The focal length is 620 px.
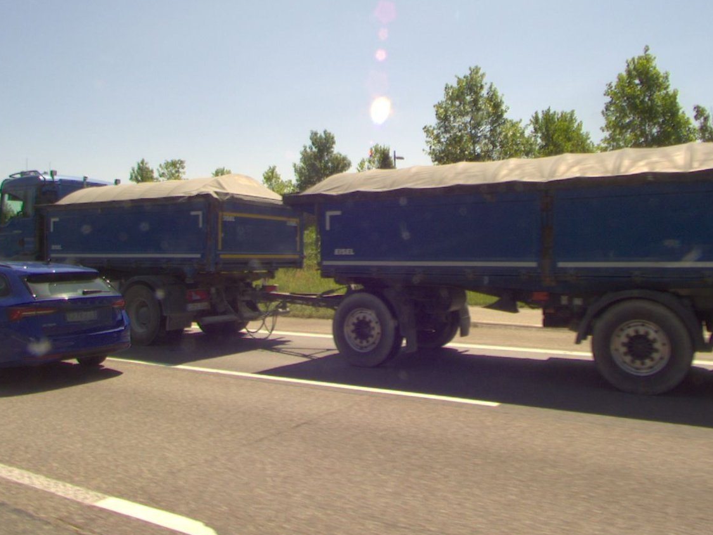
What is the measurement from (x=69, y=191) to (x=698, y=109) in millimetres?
26911

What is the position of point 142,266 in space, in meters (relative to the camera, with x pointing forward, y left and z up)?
(11.14, 3.85, 0.02)

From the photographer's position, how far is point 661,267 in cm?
665

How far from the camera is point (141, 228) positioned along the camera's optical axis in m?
11.0

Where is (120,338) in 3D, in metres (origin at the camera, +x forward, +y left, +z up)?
(7.82, 2.97, -0.86)

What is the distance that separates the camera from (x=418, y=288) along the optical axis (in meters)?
9.12

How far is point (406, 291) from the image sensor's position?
889cm

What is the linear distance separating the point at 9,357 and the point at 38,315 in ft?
1.93

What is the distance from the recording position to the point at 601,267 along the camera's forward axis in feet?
22.8

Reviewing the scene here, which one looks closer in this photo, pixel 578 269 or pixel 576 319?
pixel 578 269

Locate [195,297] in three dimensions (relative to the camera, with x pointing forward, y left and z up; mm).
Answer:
(10540, 2731, -492)

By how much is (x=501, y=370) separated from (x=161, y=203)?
20.3 feet

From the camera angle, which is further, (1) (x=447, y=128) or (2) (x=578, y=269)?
(1) (x=447, y=128)

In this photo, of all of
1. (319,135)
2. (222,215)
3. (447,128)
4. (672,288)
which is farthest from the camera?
(319,135)

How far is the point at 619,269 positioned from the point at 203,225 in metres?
6.37

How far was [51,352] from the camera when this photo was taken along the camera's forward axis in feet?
23.3

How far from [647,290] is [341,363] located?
4205mm

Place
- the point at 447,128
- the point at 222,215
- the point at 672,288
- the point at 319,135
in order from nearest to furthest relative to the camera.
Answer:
the point at 672,288 < the point at 222,215 < the point at 447,128 < the point at 319,135

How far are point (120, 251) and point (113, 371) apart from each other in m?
3.48

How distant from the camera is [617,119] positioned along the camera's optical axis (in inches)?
1337

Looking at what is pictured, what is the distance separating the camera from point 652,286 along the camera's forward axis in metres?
7.07

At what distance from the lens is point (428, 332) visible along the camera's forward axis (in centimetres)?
1058

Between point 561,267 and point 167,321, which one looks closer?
point 561,267
